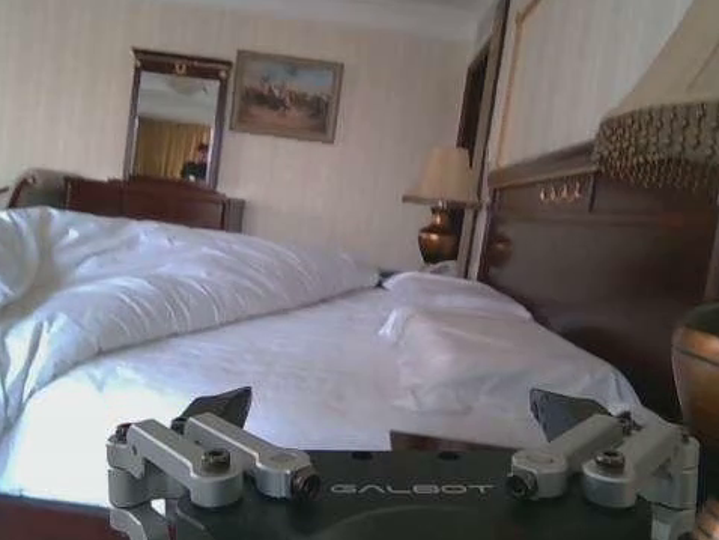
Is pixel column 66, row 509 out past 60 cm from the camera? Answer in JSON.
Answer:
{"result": true}
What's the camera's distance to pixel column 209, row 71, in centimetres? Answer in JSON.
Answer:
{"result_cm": 441.0}
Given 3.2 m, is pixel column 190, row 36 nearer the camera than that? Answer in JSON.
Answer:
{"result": false}
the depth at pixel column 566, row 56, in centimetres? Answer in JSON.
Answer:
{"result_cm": 210.9}
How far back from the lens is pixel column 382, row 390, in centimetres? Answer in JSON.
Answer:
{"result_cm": 113.5}
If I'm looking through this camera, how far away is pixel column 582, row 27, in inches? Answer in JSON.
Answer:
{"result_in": 77.4}
